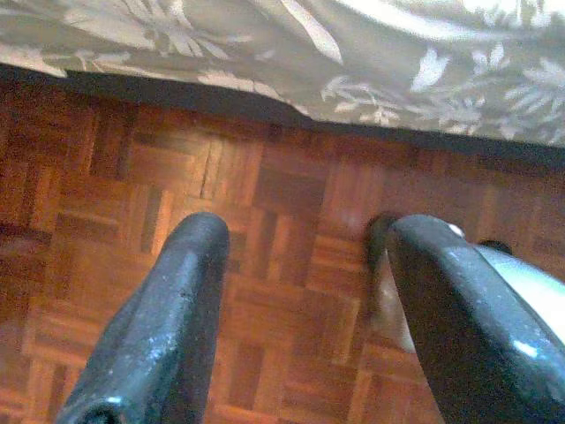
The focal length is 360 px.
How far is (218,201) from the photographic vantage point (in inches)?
26.69

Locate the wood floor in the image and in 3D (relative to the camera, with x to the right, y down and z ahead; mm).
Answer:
(265, 195), at (-30, -30, 665)

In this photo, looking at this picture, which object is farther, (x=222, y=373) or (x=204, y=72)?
(x=222, y=373)

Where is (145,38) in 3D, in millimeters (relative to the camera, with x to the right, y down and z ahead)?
(-135, -172, 347)

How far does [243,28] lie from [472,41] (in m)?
0.184

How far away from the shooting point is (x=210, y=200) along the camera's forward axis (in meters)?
0.680

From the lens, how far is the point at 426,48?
0.278 m

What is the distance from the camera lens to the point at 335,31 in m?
0.277

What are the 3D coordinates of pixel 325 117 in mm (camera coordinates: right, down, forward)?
(58, -124, 462)

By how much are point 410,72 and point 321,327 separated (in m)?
0.501

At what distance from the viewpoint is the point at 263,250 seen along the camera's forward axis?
0.675 meters

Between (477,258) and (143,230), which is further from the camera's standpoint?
(143,230)

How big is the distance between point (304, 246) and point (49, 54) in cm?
48.1

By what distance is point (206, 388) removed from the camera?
0.072 meters

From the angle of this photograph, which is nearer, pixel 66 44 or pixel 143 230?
pixel 66 44

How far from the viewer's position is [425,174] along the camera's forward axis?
63.1 cm

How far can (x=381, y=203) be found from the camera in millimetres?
644

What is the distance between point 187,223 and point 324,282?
0.599 meters
